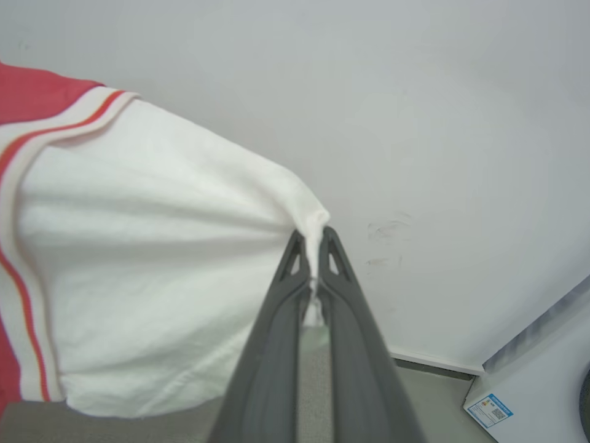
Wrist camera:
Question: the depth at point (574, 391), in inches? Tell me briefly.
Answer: In camera coordinates, point (574, 391) has a depth of 25.1 inches.

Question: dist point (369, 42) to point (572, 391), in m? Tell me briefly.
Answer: The 3D distance between point (369, 42) and point (572, 391) comes to 0.880 meters.

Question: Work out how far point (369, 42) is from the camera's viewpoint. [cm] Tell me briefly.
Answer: The range from the camera to point (369, 42) is 45.9 centimeters.

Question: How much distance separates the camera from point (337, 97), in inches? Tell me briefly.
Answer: The camera is separated from point (337, 97) by 20.1 inches.

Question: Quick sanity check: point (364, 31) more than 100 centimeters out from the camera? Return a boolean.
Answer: False

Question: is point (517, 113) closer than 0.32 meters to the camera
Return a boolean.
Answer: False

